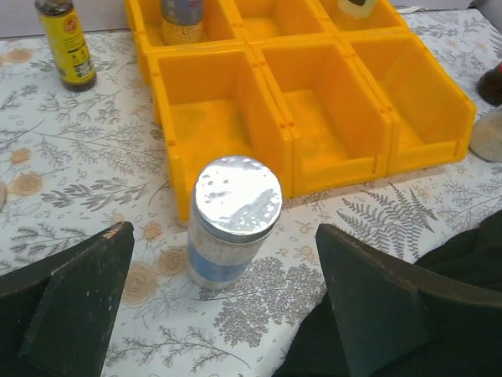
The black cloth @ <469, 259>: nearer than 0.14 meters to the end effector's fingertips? No
